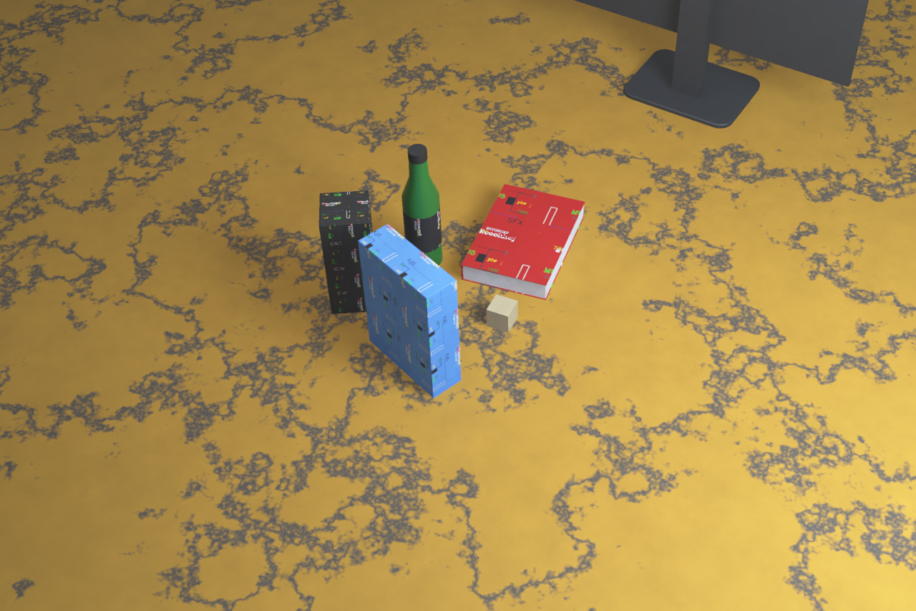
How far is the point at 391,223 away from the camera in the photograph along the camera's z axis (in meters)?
2.256

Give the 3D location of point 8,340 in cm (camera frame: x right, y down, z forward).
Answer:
(-71.4, 5.6, 209.2)

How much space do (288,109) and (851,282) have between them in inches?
42.30

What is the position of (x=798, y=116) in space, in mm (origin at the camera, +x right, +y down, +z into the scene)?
(625, -347, 2423)

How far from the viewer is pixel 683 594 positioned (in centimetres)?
173.4

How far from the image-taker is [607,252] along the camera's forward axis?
218.9cm

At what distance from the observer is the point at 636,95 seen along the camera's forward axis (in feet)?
8.094

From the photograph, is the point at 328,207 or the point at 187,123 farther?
the point at 187,123

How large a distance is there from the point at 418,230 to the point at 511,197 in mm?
214

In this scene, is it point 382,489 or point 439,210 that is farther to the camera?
point 439,210

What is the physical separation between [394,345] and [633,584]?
51.6 centimetres

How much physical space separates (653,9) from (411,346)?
874mm

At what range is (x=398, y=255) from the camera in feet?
6.192

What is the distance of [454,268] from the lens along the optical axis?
217.4 cm

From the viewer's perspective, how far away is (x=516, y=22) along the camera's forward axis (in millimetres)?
2664

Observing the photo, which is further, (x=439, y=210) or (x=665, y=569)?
(x=439, y=210)

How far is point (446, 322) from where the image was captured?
1.891m
